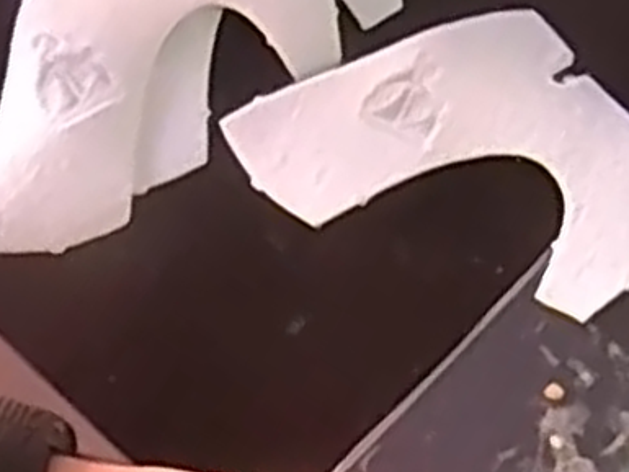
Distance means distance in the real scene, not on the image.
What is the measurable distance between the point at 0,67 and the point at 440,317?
13.2 centimetres

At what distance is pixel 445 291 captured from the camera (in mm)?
294

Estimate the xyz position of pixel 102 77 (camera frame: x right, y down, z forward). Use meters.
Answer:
(-0.056, -0.042, 0.304)

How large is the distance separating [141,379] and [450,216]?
0.290ft

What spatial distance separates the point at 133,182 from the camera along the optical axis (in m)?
0.30

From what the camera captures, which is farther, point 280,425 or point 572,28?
point 572,28

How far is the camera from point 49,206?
11.67 inches

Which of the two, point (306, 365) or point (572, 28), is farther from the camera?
point (572, 28)

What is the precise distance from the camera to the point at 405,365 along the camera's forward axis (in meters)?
0.29

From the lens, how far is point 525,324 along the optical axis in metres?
0.29

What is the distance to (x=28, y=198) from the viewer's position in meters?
0.29

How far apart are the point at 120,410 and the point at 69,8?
0.11 metres

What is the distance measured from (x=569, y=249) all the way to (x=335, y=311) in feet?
0.20

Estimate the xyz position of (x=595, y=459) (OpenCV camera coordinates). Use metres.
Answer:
(0.068, 0.054, 0.284)

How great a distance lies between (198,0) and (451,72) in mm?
72

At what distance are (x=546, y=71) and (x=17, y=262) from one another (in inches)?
5.84

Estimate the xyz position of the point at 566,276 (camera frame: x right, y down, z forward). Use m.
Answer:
(0.064, 0.010, 0.293)

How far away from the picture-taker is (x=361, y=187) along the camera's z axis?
0.30 metres

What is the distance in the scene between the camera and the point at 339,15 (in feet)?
1.04

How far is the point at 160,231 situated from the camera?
0.984 ft
